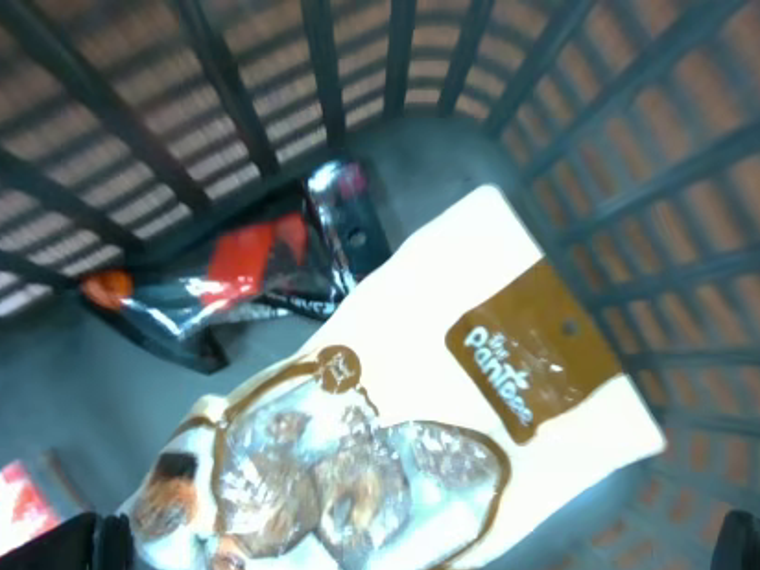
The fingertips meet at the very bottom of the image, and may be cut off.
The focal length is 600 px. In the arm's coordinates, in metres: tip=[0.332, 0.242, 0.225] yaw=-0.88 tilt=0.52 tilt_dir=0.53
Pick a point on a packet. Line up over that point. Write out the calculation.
Packet: at (388, 458)
Going straight down, the gripper lands at: (377, 427)
Gap right in the image: about 0.005 m
Gap up in the image: about -0.014 m
Image right, in the arm's axes = (cos(yaw), sin(yaw)) = (cos(-0.88), sin(-0.88)) = (0.637, -0.771)
Image up, in the arm's axes = (-sin(yaw), cos(yaw)) = (0.771, 0.637)
Move = gap right * image right + gap up * image up = 0.005 * (0.637, -0.771) + (-0.014) * (0.771, 0.637) = (-0.008, -0.013) m
Goal = tip + move = (0.332, 0.242) + (-0.008, -0.013) = (0.324, 0.229) m
Length of the move = sqrt((-0.008)^2 + (-0.013)^2) = 0.015 m
Lined up before moving (within 0.02 m)? 0.015 < 0.02, so yes
